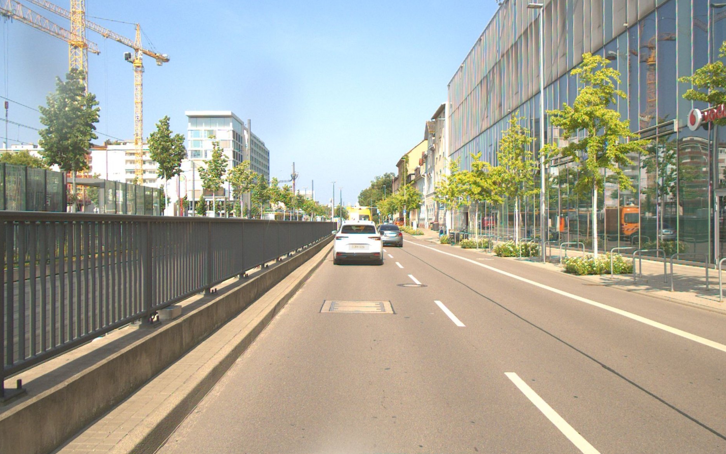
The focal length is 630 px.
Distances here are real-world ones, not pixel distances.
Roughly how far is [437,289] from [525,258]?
1296cm

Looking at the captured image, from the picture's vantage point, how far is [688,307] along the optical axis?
1180cm

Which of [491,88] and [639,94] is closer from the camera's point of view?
[639,94]

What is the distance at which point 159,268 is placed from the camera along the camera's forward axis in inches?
247

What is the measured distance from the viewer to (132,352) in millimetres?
4954

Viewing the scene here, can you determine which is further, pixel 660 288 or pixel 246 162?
pixel 246 162

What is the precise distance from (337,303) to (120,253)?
6.73 m

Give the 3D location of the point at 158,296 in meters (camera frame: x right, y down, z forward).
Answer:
(-2.03, 0.66, 6.25)

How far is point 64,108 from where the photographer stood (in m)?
20.2

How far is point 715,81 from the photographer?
11.5 meters

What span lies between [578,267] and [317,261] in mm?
8637

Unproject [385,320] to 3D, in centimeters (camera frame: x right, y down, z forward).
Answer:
(36, 139, 982)

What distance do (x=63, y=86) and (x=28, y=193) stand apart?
11.2 ft

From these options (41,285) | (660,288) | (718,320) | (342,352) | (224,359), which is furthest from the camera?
(660,288)

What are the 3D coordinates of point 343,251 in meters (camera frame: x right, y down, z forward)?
(-0.70, 0.80, 21.96)

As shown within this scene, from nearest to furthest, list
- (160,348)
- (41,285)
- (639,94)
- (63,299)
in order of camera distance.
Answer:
(41,285) < (63,299) < (160,348) < (639,94)

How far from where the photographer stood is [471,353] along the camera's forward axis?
7399mm

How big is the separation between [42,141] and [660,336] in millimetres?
18122

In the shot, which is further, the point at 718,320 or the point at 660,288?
the point at 660,288

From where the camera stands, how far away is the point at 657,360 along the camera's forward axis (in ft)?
23.6

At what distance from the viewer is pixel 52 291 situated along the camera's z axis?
4.10m

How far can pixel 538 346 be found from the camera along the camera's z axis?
25.9 ft

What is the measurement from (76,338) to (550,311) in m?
8.51
